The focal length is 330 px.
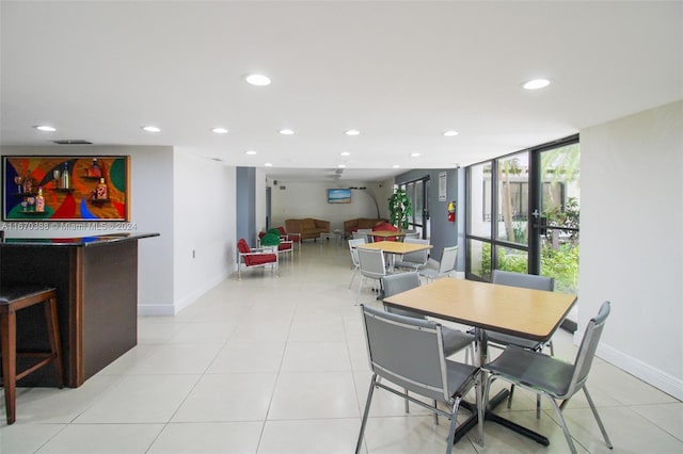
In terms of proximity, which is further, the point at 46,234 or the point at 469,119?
the point at 46,234

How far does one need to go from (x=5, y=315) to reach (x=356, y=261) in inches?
166

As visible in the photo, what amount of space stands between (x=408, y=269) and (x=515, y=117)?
118 inches

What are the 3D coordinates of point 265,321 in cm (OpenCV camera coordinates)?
(-94, 117, 410)

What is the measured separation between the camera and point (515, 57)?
1.78 meters

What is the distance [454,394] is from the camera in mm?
1660

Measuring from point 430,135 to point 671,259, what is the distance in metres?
2.31

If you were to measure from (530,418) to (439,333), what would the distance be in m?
1.32

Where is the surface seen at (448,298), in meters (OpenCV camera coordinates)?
(0.74, 0.50, 2.29)

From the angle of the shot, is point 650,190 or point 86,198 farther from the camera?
point 86,198

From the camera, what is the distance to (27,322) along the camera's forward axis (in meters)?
2.54

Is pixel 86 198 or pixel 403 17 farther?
pixel 86 198

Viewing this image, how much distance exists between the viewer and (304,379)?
2.68m

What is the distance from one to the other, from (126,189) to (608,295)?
546 centimetres

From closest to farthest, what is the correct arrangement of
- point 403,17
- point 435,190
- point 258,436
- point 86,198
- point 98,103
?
1. point 403,17
2. point 258,436
3. point 98,103
4. point 86,198
5. point 435,190

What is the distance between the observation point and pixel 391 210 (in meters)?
8.79

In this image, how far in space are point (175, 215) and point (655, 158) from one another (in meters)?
5.01

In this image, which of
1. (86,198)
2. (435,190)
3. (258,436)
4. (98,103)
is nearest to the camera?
(258,436)

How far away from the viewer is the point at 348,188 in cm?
1374

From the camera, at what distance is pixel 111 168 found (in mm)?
4242

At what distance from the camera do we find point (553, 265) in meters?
4.20

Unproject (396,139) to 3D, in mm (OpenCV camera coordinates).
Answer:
(644, -1032, 3883)

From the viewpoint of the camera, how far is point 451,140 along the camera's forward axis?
393cm
